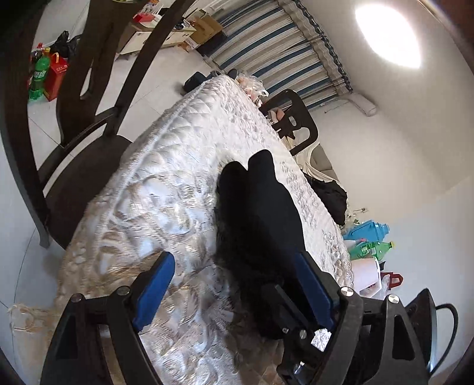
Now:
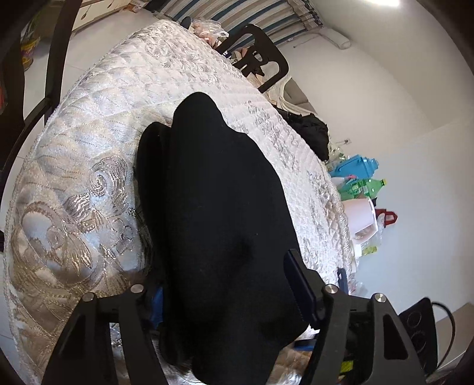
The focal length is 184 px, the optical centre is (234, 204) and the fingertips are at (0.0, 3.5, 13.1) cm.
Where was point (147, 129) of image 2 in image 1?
[228, 165]
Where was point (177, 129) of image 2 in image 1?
[252, 171]
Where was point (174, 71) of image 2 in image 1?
[236, 126]
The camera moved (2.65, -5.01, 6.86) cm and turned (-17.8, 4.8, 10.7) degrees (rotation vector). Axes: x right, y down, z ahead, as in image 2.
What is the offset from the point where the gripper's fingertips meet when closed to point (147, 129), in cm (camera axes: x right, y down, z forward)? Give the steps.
Same point in image 1: (228, 165)
Lens distortion: too large to triangulate
Estimated depth ≈ 11.6 cm
Right of the camera ≈ -6.4 cm
Down from the camera ≈ -5.5 cm
Offset = (right, down, depth) − fingertips = (-6.4, -5.5, 11.6) − (0.0, 3.5, 13.1) = (-6.4, -9.0, -1.5) cm
Between the fingers? no
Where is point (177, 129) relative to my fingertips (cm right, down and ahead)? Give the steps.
Same point in image 1: (252, 171)
Lens distortion: too large to triangulate
Estimated depth ≈ 11.5 cm
Right of the camera ≈ -4.0 cm
Down from the camera ≈ -5.2 cm
Offset = (right, down, depth) − fingertips = (-4.0, -5.2, 11.5) − (0.0, 3.5, 13.1) = (-4.0, -8.7, -1.6) cm
Between the fingers? no
